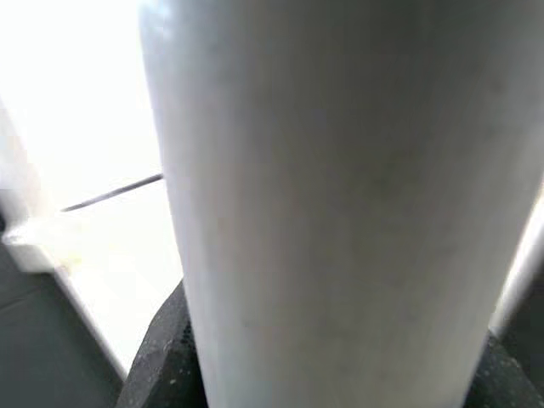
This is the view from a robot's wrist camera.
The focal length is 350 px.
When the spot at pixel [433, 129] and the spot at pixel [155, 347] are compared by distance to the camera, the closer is the spot at pixel [433, 129].
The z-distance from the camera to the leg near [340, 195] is 5 cm.
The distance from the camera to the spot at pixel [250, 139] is 5 cm.
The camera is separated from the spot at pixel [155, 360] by 6 cm.
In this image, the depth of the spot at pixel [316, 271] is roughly 5 cm.
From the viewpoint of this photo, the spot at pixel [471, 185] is 5 cm away.
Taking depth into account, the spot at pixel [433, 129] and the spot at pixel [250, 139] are 2 cm apart.
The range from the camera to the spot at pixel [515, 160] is 5 cm.
